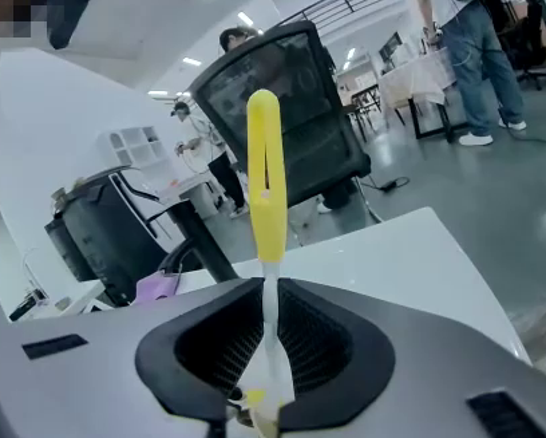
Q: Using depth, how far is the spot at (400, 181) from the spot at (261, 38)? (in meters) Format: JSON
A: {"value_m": 1.29}
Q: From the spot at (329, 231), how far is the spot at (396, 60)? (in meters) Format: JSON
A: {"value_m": 5.45}
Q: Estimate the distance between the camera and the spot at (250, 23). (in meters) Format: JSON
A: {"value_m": 3.98}
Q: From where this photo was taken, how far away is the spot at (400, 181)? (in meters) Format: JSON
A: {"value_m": 1.29}
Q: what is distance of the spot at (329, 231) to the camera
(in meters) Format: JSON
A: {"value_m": 1.31}
